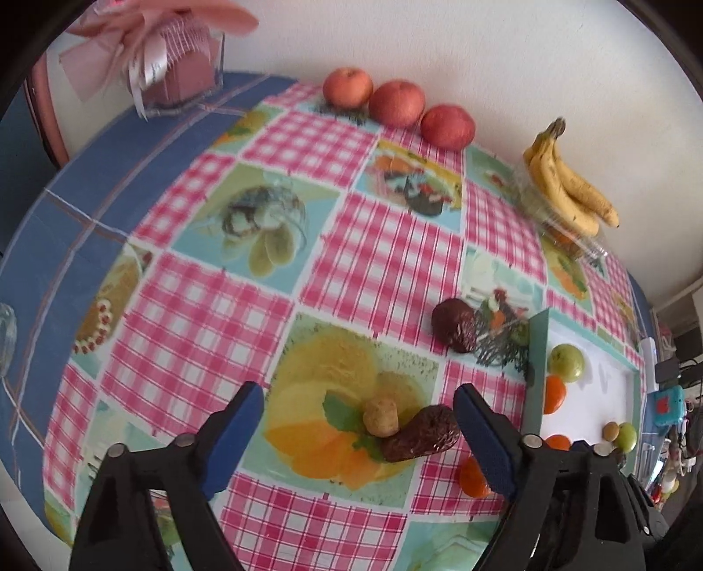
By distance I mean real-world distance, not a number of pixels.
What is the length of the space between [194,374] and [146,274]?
9.2 centimetres

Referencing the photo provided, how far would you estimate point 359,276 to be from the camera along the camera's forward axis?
0.21 m

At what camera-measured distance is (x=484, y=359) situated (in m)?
0.21

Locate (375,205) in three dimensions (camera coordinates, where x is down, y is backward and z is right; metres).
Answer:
(-0.096, -0.236, 0.018)

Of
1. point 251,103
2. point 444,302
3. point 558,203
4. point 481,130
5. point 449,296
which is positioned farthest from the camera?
point 481,130

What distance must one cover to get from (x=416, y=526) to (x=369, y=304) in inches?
6.79

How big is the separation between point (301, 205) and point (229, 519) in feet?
0.81

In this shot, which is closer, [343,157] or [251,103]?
[343,157]

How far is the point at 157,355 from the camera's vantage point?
0.15 m

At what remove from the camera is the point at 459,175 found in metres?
0.30

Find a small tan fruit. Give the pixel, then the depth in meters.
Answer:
[380, 416], 0.152 meters

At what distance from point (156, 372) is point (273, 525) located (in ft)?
0.42

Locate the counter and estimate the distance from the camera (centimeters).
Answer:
[185, 325], 16.0 centimeters

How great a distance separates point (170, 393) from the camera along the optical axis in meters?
0.14

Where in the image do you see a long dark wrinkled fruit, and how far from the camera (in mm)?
[421,435], 149 mm

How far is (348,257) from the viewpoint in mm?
211

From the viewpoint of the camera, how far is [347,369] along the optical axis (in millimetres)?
178

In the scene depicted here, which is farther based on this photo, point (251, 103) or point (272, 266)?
point (251, 103)

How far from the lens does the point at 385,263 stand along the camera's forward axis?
0.22 meters

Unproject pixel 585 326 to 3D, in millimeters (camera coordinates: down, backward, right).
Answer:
(21, -254, 295)
